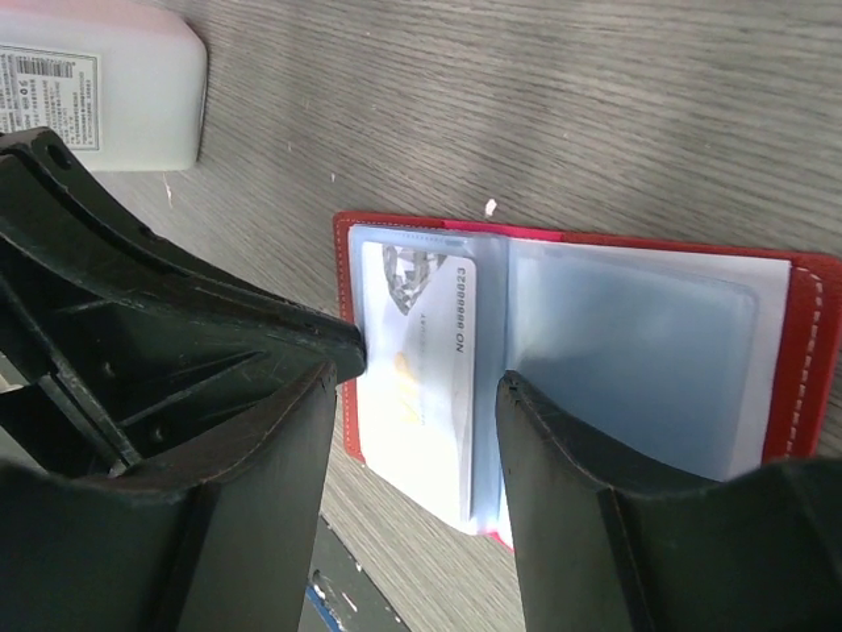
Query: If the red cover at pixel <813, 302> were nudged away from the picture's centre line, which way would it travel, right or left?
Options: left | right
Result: right
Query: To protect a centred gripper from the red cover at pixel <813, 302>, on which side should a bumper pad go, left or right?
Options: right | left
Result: right
